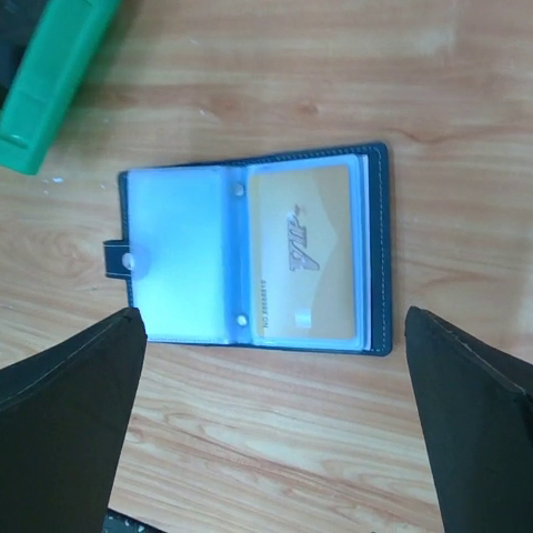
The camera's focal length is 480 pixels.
<question>Judging by true size rather than image size, which is smaller: the tan credit card or the card holder at (250, 255)?</question>
<answer>The tan credit card</answer>
<question>where is the tan credit card at (300, 199) relative to the card holder at (250, 255) in camera left/right, up/down, forward/back terms?</question>
<answer>Right by 1.0 in, up by 1.1 in, back by 0.5 in</answer>
